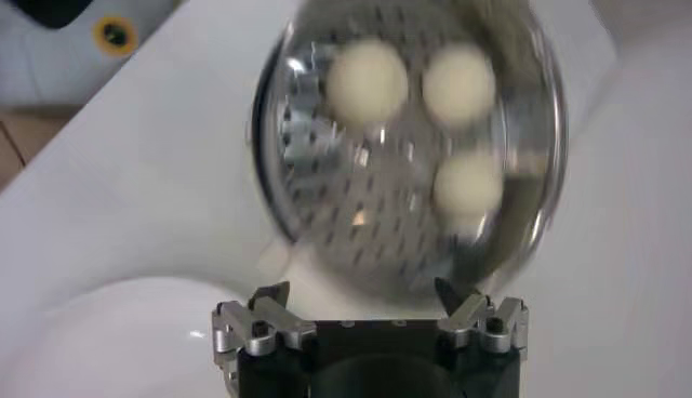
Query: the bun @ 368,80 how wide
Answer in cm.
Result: Around 7.3 cm across.
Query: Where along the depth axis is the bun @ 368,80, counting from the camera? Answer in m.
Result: Estimated at 0.305 m.
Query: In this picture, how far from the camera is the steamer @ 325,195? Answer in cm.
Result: About 33.2 cm.
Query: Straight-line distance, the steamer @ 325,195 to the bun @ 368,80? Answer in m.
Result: Just about 0.108 m.
